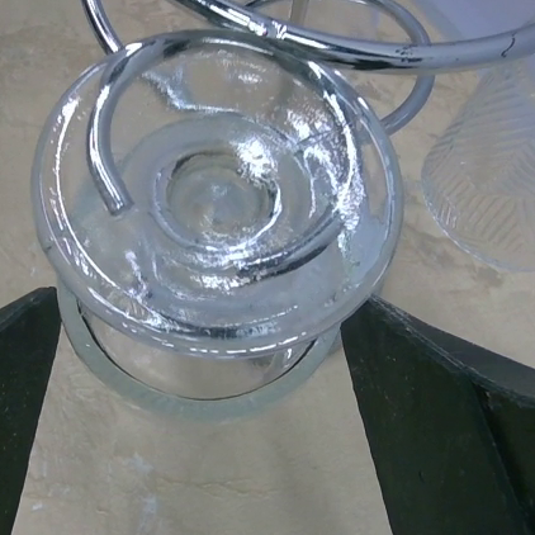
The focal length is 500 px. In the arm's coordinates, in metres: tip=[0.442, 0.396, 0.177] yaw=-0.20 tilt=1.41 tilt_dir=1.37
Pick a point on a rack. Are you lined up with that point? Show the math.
Rack: at (374, 52)
Going straight down, the gripper lands at: (189, 409)
Offset right in the picture ≈ 0.033 m
Offset up in the picture ≈ 0.022 m
Picture right, in the arm's axes = (cos(yaw), sin(yaw)) = (cos(-0.20), sin(-0.20)) = (0.980, -0.199)
Picture up, in the arm's axes = (-sin(yaw), cos(yaw)) = (0.199, 0.980)
Move = offset right × picture right + offset up × picture up = 0.033 × (0.980, -0.199) + 0.022 × (0.199, 0.980) = (0.037, 0.015) m
Target = tip + move = (0.442, 0.396) + (0.037, 0.015) = (0.479, 0.411) m
Distance to move = √(0.037² + 0.015²) = 0.040 m
Lined up (within 0.02 m)? 0.040 ≥ 0.02, so no
